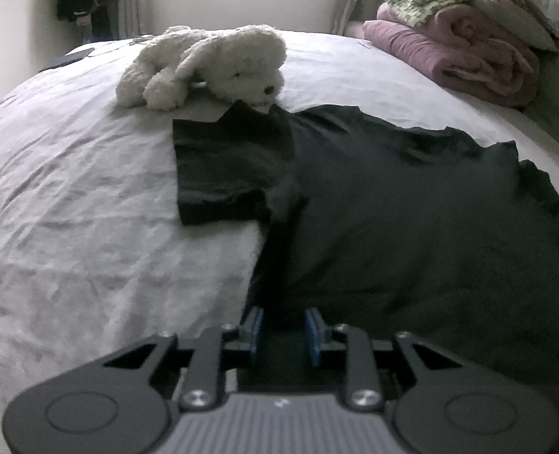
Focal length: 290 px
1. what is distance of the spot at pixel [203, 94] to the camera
~40.7cm
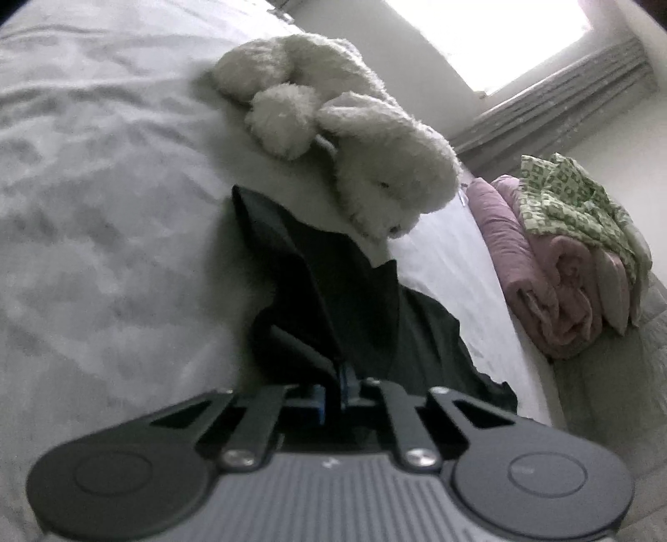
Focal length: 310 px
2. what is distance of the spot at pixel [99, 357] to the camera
~9.0cm
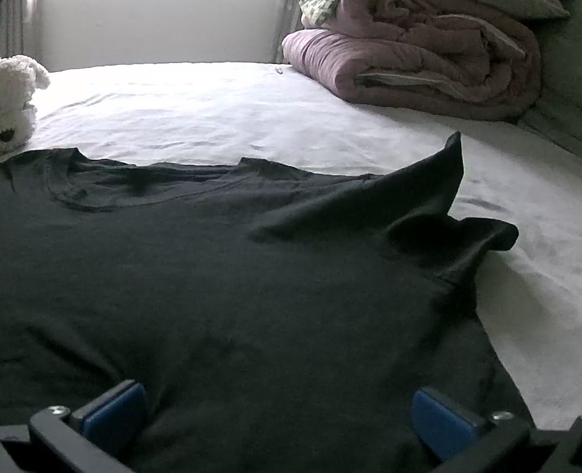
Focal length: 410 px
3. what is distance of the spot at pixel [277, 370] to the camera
~16.1cm
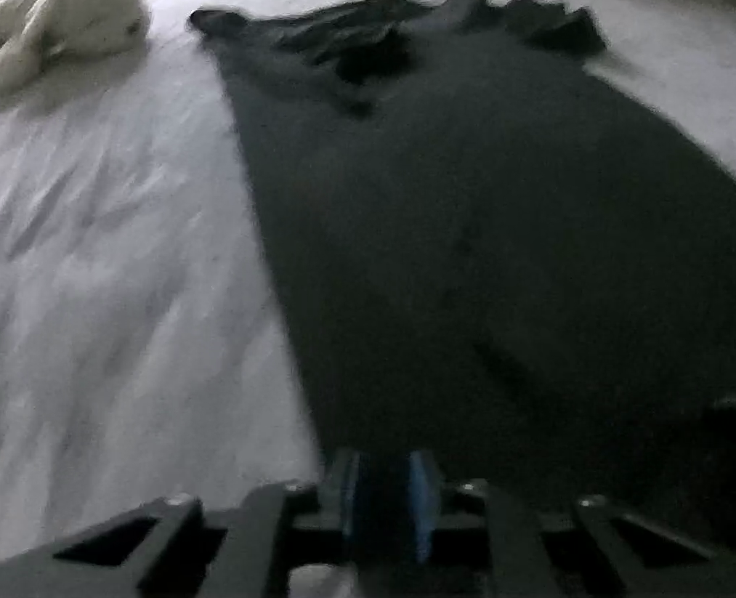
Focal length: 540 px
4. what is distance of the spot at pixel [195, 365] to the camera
~22.6cm
